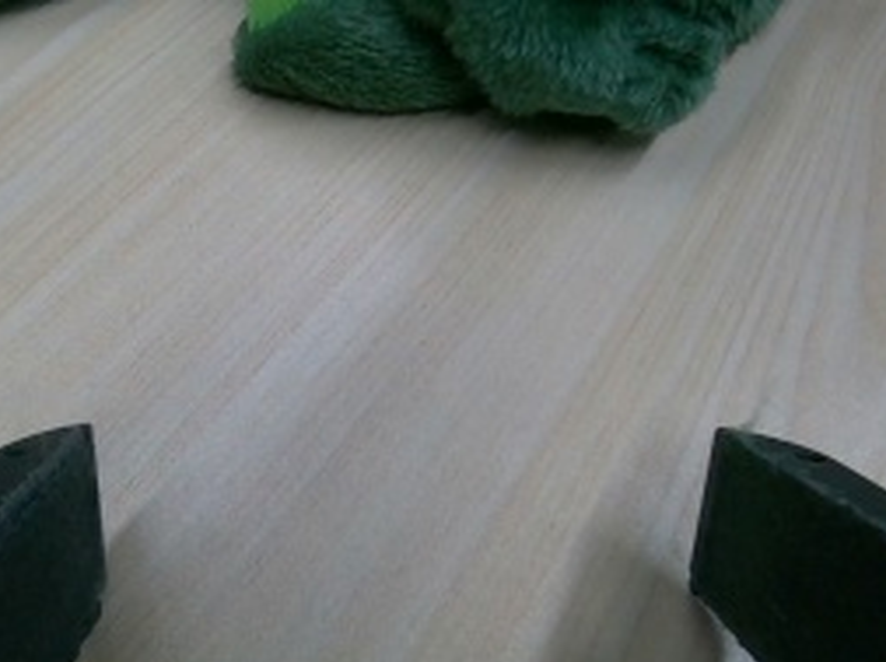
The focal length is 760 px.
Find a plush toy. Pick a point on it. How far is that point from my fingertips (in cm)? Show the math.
Where the fingertips would meet: pixel (397, 471), depth ≈ 11.4 cm
Plush toy: pixel (614, 61), depth ≈ 12.8 cm
Ahead = object depth − fingertip depth = 12.8 − 11.4 = 1.4 cm
Right of the fingertips ≈ 3.8 cm
Down from the fingertips ≈ -6.8 cm
Total distance = √(ahead² + right² + down²) = √(1.4² + 3.8² + (-6.8)²) = 7.9 cm
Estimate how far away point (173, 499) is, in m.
0.110
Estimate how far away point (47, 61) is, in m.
0.151
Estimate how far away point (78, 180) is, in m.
0.137
